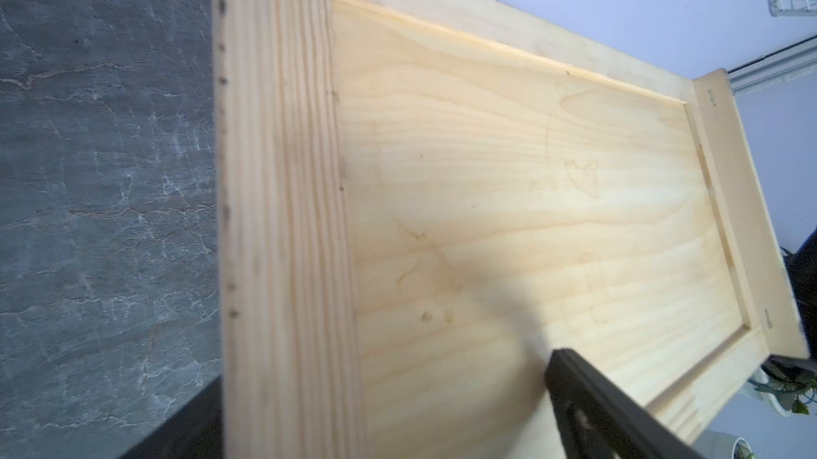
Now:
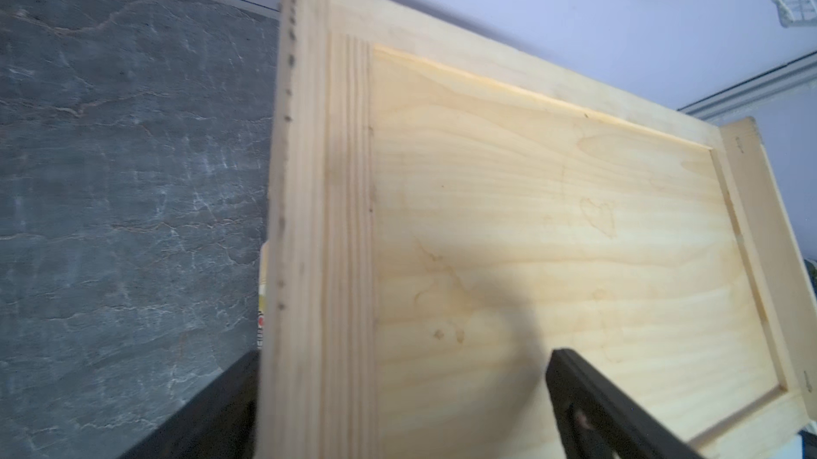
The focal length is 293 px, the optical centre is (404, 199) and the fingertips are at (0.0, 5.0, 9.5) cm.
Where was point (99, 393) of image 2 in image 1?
[60, 391]
